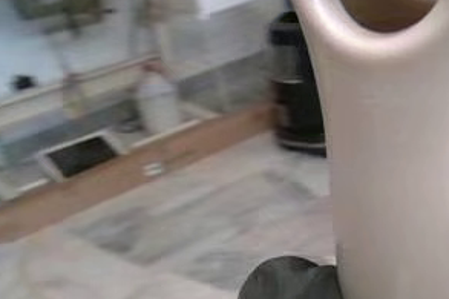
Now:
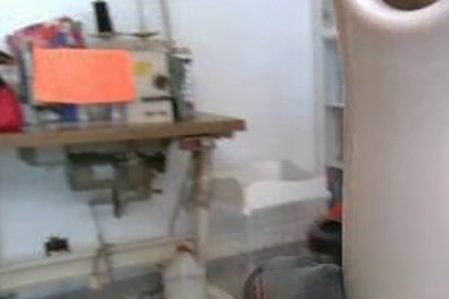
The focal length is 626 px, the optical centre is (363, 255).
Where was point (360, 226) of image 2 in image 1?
moved
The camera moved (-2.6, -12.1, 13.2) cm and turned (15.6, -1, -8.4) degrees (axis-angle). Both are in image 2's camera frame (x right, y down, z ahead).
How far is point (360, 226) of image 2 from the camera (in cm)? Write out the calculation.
Same point in image 1: it moved, so can't triangulate
Depth by eye ≈ 8.4 cm
